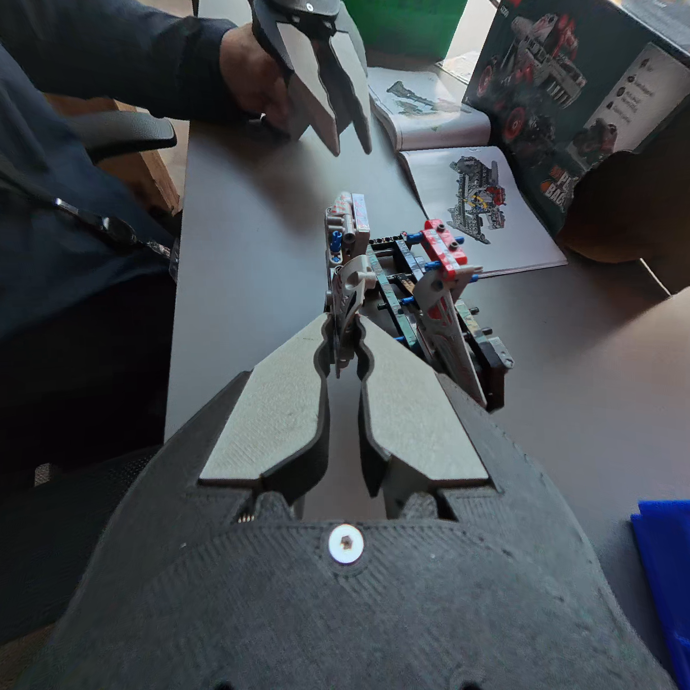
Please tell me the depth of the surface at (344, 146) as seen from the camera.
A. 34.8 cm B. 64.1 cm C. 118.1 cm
A.
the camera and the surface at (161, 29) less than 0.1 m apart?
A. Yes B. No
B.
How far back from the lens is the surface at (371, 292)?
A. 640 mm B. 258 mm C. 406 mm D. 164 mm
B.
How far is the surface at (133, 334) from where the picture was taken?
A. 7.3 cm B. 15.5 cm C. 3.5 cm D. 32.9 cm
D.
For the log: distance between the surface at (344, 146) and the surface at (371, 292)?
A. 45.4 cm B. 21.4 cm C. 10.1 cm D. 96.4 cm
B.
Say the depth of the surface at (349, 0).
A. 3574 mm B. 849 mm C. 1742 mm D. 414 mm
D.
